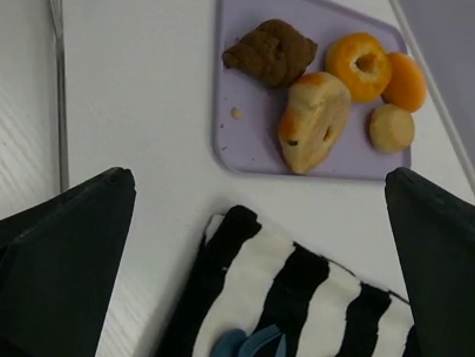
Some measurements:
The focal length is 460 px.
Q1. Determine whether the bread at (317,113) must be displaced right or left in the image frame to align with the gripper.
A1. left

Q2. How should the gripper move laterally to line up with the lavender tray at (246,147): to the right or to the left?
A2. left

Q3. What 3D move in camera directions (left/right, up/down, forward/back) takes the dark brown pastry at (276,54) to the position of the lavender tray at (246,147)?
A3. 3.1 cm to the left, 9.5 cm down and 1.3 cm forward

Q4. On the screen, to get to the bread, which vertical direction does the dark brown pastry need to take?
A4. down

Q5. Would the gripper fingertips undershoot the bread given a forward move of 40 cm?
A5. no

